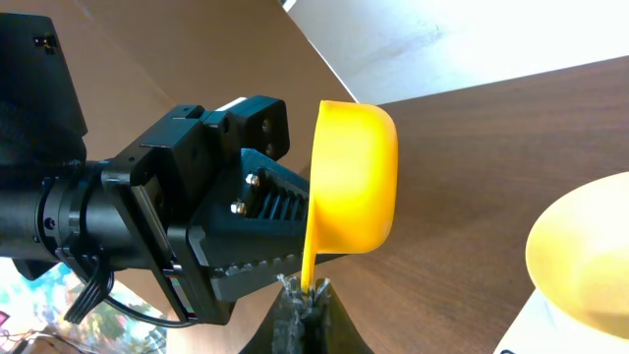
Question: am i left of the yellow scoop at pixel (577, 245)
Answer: Yes

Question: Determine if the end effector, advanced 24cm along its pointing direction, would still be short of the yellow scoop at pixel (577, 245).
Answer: No

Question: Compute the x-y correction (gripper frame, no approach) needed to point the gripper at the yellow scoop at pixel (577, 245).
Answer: Right by 19.0cm / down by 6.8cm

